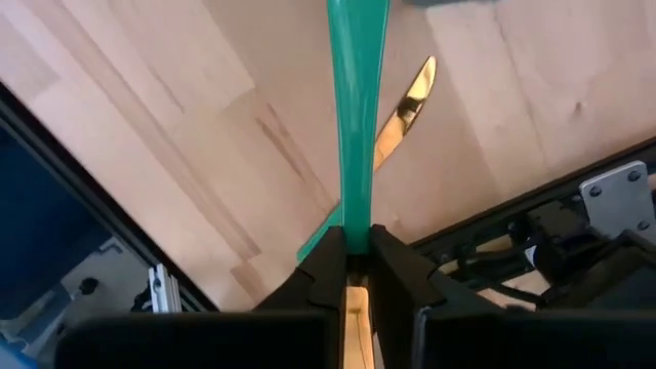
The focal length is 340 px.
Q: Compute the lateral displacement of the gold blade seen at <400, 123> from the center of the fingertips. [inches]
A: 2.1 inches right
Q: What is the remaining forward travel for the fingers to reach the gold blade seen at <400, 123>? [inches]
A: Approx. 7.6 inches
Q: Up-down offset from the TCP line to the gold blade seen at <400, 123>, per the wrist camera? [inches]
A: 0.1 inches up
